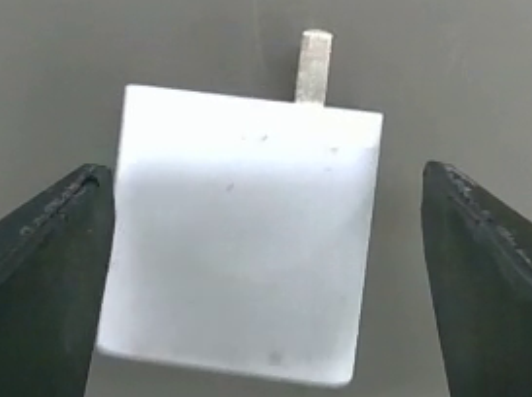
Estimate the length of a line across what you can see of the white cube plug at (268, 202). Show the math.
Physical span ≈ 5.1 cm
Endpoints: (113, 184), (371, 214)
Span in pixels = √((371 - 113)² + (214 - 184)²) = 260 px
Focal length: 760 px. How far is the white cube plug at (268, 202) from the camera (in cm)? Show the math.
Distance from the camera = focal length × physical span / span in pixels = 760 × 5.1 / 260 = 14.9 cm
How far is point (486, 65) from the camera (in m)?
0.176
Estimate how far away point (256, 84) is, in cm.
17.9
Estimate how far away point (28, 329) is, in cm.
10.1
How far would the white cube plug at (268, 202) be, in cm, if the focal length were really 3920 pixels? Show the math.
Distance from the camera = focal length × physical span / span in pixels = 3920 × 5.1 / 260 = 76.9 cm
